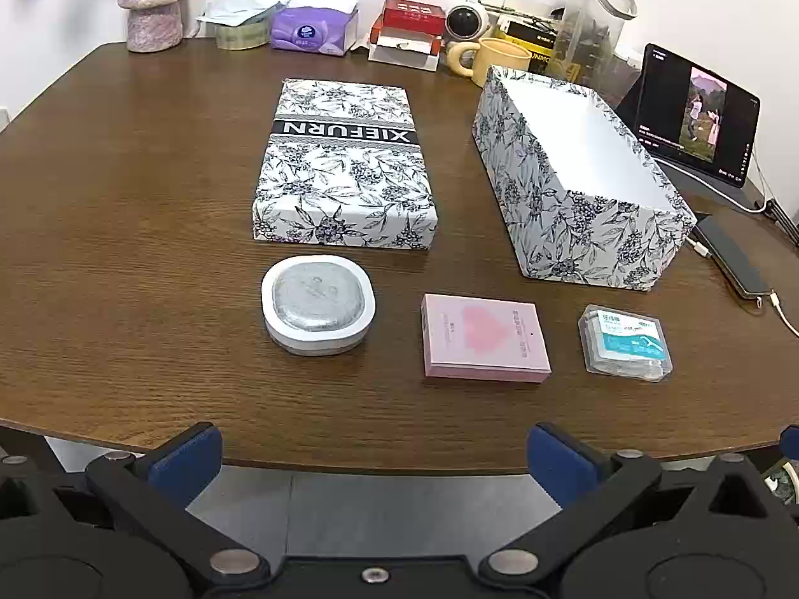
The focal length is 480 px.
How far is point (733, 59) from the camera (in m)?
0.69
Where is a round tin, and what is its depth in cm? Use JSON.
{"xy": [317, 304], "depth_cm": 32.2}
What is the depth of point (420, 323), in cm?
36.6
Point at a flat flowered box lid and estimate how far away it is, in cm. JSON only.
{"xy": [343, 163], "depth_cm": 42.8}
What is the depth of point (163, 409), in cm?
29.1
